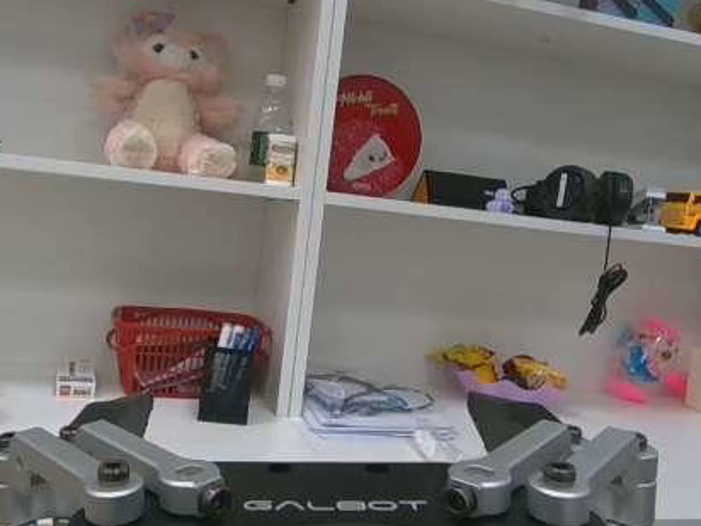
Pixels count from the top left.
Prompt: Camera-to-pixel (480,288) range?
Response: The depth is 54.2 in.

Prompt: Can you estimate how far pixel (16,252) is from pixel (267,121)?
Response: Looks like 19.0 in.

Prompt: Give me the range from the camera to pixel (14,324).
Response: Pixel (14,324) sits about 42.7 in away.

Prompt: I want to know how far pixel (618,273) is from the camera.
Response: 44.5 in from the camera.

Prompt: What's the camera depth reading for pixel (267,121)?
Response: 41.6 in or so.

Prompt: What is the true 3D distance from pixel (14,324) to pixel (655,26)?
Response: Close to 47.2 in.

